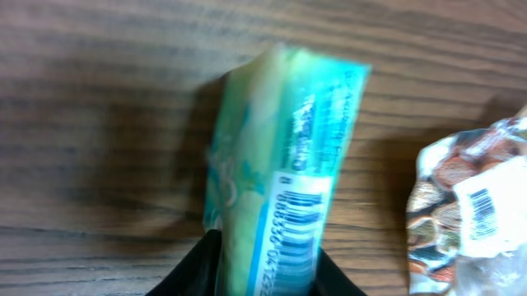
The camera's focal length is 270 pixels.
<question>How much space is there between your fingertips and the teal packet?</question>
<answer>5.5 cm</answer>
